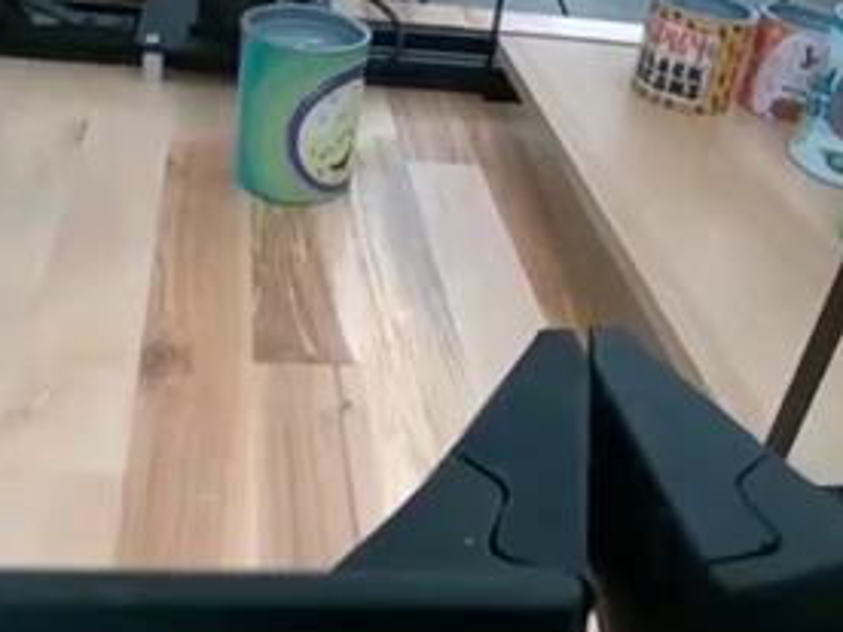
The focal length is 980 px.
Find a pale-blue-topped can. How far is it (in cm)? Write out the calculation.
Position in the image: (303, 44)
Edge pixels: (296, 204), (308, 5)
Size in pixels = √((308 - 296)² + (204 - 5)²) = 199 px
True size ≈ 10.8 cm
Distance from the camera = focal length × true size / size in pixels = 980 × 10.8 / 199 = 53.2 cm
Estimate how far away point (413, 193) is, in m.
0.544
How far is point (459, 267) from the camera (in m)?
0.487
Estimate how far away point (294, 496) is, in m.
0.342
